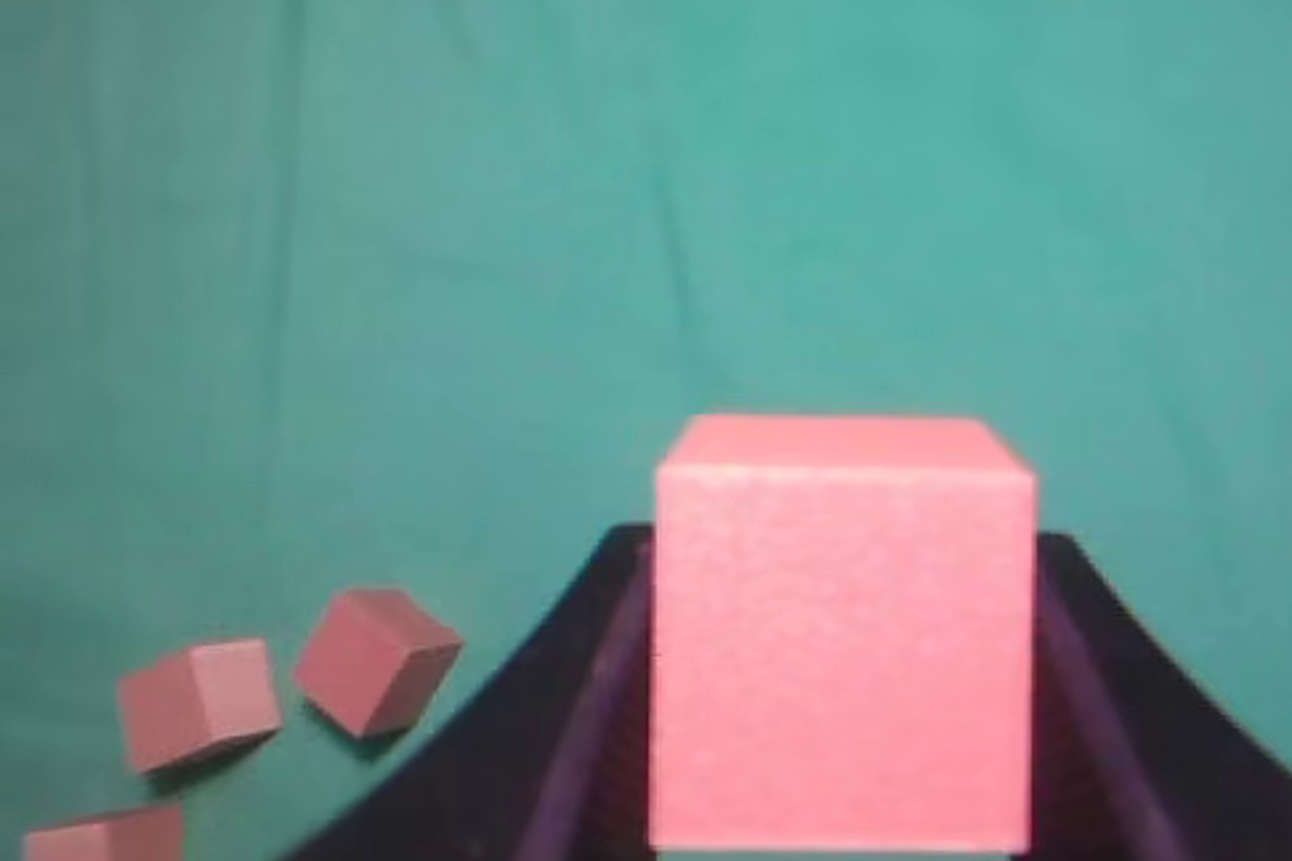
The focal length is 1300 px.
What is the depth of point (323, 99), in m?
0.466
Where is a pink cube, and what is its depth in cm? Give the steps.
Position in the image: (841, 705)
Edges: (655, 631), (1030, 637)
Apparent size = sqrt((1030 - 655)**2 + (637 - 631)**2) = 375 px
Physical size ~ 2.8 cm
Depth = focal length * physical size / apparent size = 1300 * 2.8 / 375 = 9.7 cm
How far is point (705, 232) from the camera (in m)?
0.414
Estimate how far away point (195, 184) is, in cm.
47.5
